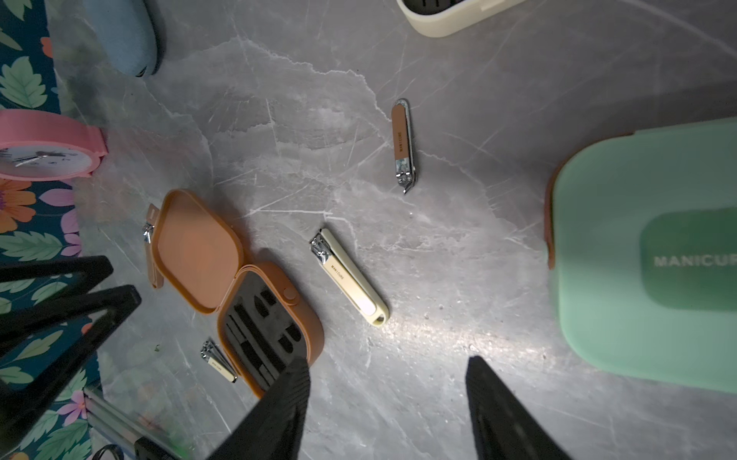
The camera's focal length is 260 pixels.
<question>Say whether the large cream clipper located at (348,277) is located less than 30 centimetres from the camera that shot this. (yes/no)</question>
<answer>Yes.</answer>
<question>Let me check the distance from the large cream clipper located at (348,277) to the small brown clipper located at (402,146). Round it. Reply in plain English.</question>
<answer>Looks like 10 centimetres.</answer>
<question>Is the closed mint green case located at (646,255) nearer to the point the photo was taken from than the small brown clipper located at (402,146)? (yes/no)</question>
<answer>Yes.</answer>
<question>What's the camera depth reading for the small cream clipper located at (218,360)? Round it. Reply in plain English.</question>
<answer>It's 30 centimetres away.</answer>
